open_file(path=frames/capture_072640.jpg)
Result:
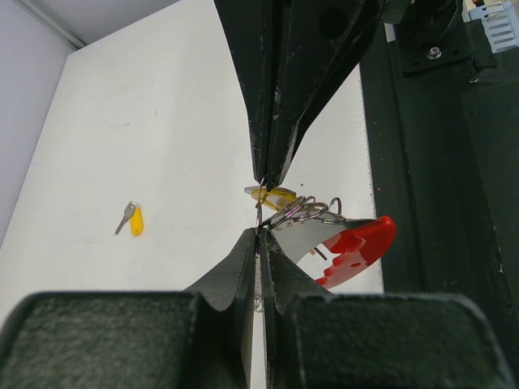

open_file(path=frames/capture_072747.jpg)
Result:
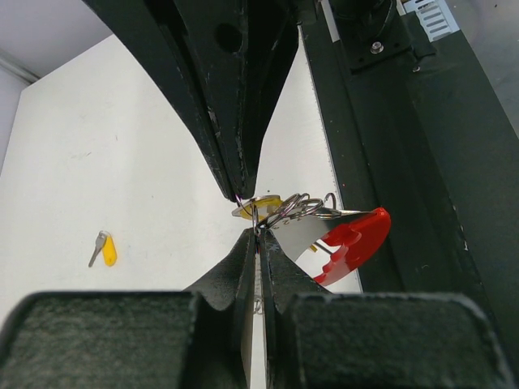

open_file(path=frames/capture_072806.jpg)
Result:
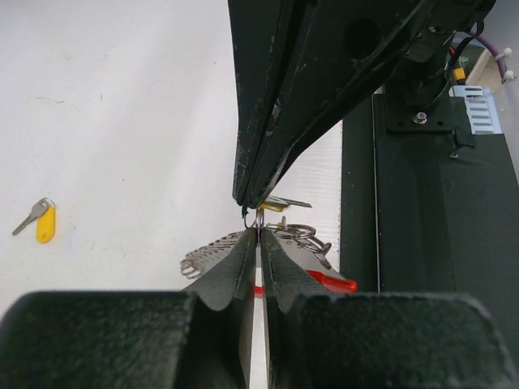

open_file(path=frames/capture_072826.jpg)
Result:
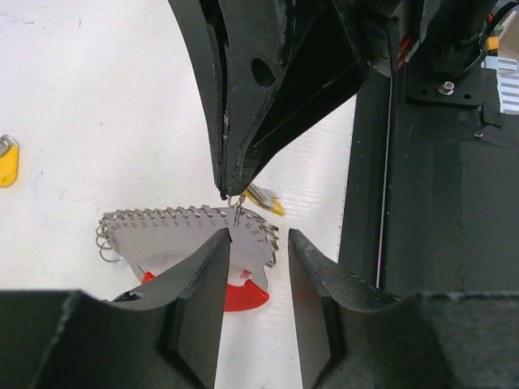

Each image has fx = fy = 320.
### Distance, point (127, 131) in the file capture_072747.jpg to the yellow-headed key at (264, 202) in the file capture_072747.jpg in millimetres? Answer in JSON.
{"answer_mm": 453}

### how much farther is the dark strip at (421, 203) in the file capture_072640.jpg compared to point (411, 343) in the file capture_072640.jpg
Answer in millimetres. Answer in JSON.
{"answer_mm": 282}

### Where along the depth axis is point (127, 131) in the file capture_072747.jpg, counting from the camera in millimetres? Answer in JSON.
{"answer_mm": 538}

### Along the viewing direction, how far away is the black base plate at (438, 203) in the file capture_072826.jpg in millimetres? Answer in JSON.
{"answer_mm": 277}

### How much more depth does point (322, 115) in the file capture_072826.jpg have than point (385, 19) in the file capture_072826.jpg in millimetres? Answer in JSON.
{"answer_mm": 54}

